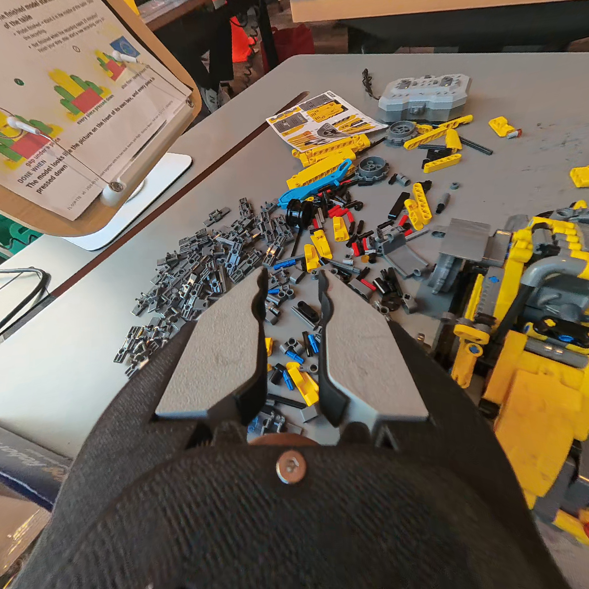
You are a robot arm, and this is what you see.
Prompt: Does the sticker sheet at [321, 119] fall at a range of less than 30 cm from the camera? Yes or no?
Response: No.

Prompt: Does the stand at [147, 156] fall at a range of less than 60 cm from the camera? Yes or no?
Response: Yes.

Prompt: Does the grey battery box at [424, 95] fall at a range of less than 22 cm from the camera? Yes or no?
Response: No.

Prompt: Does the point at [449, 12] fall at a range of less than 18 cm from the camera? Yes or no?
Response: No.

